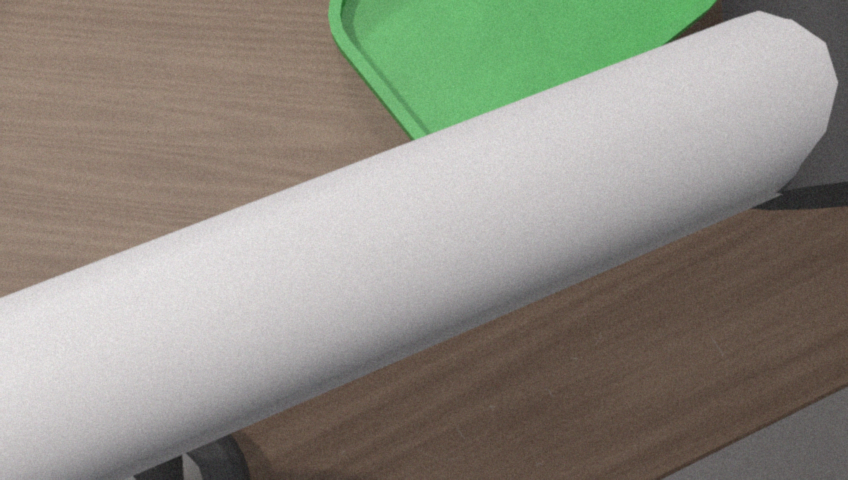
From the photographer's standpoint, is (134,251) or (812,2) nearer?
(134,251)

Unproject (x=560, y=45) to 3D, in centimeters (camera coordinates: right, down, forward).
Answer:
(6.2, -8.9, 82.5)

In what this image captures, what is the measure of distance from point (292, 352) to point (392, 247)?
0.108ft

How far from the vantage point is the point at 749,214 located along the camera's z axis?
0.822m

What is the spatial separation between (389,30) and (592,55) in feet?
0.307

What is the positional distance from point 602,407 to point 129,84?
0.261 meters

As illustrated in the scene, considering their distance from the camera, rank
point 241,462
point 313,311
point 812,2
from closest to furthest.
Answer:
point 313,311, point 812,2, point 241,462

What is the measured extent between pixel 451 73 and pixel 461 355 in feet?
0.421

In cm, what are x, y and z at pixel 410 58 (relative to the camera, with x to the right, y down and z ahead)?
(-0.6, -8.3, 82.4)

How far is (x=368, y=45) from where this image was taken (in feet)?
2.706

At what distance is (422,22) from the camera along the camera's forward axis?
82.6 centimetres

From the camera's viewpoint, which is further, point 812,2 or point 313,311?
point 812,2

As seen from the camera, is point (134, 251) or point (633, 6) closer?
point (134, 251)

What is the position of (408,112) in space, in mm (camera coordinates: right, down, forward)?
(-7, -58, 821)

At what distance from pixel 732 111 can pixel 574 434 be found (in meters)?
0.389

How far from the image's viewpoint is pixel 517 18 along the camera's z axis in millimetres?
826

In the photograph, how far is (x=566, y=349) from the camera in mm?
815

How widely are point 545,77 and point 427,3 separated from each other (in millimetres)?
64

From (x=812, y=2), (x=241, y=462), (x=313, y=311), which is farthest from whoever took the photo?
(x=241, y=462)

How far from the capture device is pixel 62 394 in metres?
0.373

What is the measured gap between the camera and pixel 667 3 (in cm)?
82.7

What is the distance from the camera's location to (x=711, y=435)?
2.661ft

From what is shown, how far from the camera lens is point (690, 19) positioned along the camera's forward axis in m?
0.812
